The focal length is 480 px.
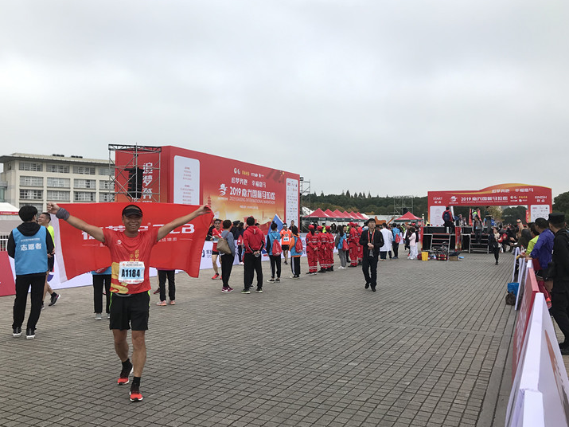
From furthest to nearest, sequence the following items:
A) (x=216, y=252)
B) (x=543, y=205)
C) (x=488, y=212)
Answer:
(x=488, y=212) > (x=543, y=205) > (x=216, y=252)

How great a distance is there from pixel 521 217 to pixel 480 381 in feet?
244

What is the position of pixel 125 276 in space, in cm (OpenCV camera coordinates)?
(-158, 62, 476)

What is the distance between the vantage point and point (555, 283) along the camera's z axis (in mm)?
6823

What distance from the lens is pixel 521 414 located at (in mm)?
2068

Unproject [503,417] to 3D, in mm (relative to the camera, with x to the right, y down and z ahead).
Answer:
(1902, 1777, 4283)

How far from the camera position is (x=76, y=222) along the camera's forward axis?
5.00 meters

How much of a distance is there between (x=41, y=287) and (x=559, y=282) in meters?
7.49

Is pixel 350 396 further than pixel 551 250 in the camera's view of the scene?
No

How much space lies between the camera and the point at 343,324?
8.30 meters

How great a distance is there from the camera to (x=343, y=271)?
18.8 metres

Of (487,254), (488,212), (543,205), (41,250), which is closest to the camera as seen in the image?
(41,250)

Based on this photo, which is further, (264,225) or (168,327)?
(264,225)

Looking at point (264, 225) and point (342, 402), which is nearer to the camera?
point (342, 402)

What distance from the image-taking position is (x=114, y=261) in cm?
484

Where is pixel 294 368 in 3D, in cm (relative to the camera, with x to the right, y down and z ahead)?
(12, 183, 576)

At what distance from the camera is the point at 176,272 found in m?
16.7

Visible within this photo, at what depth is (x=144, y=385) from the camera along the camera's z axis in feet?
16.8

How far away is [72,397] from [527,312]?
4441 millimetres

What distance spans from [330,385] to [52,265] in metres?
7.36

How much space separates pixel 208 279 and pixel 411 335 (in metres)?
9.18

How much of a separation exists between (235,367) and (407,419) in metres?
2.24

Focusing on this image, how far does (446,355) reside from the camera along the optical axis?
6.38 metres
